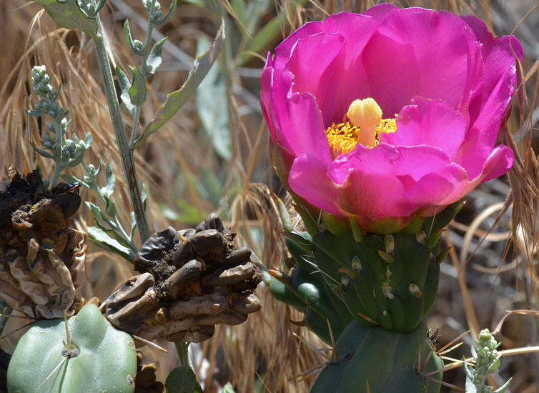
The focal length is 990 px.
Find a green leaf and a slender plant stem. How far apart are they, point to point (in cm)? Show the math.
Green leaf: at (186, 88), depth ≈ 23.5 cm
Slender plant stem: at (120, 133), depth ≈ 24.3 cm
Offset across the image ≈ 2.0 cm
Depth offset = 24.3 − 23.5 = 0.8 cm
Total distance = √(offset across the image² + depth offset²) = √(2.0² + 0.8²) = 2.2 cm
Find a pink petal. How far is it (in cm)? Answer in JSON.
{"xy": [421, 59], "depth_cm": 23.3}
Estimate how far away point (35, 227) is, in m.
0.225
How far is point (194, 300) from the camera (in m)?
0.224
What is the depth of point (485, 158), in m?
0.213
